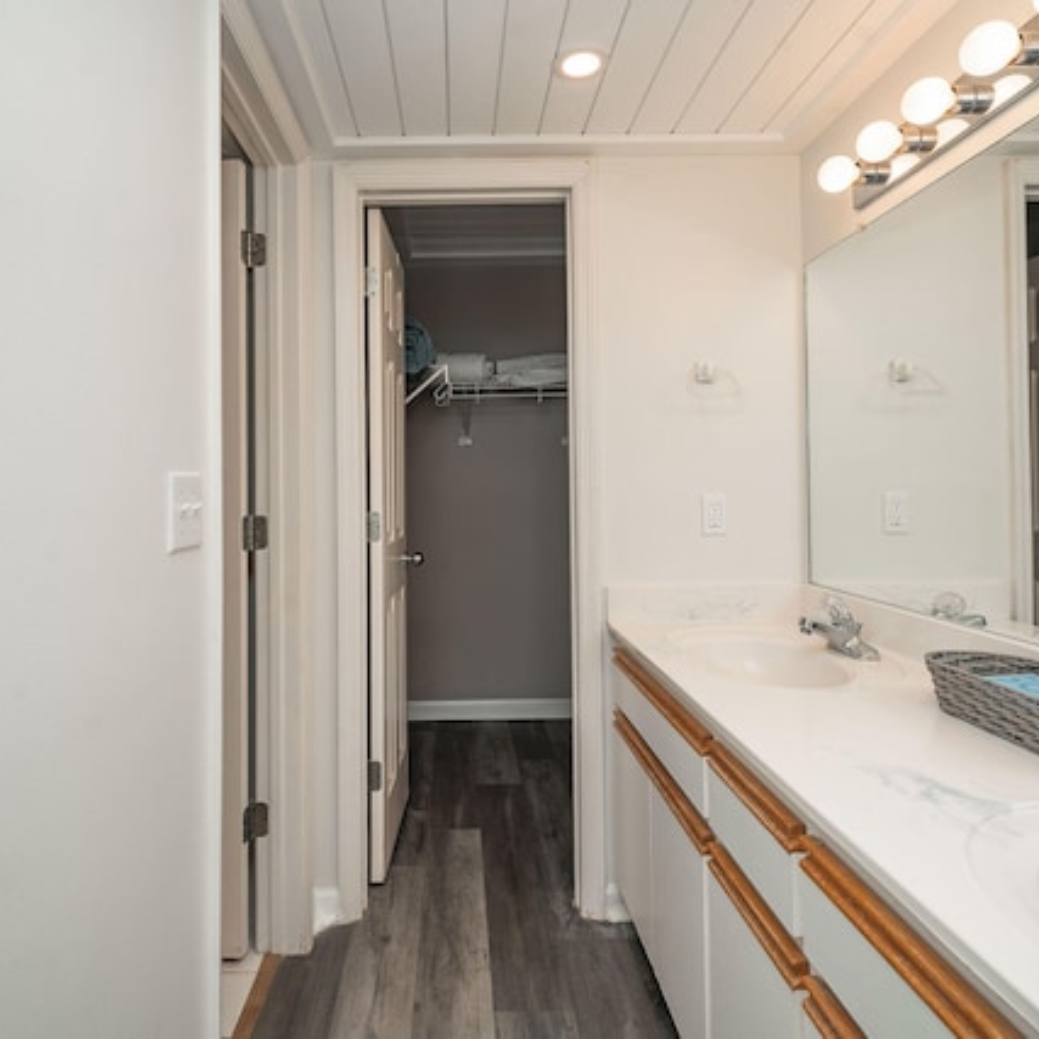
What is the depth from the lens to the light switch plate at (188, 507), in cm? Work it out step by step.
Edges: (185, 472), (185, 551)
Real size across the line of sight ~ 11.8 cm
Apparent size = 551 - 472 = 79 px
Focal length ~ 640 px
Depth = focal length * real size / apparent size = 640 * 11.8 / 79 = 95.6 cm
